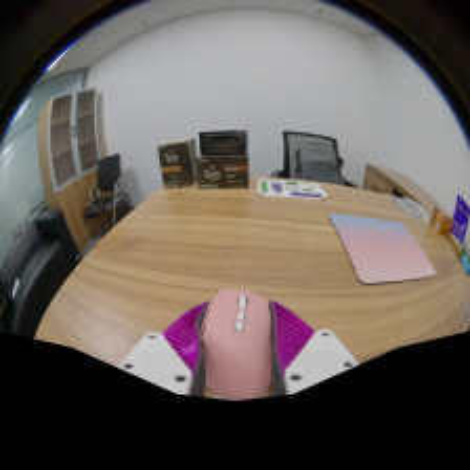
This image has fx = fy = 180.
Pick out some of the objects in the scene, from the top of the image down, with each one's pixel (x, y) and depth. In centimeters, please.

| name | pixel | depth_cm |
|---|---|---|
| black chair | [315, 158] | 105.5 |
| brown cardboard box | [177, 160] | 50.3 |
| black chair | [110, 168] | 153.1 |
| brown cardboard box | [212, 171] | 49.5 |

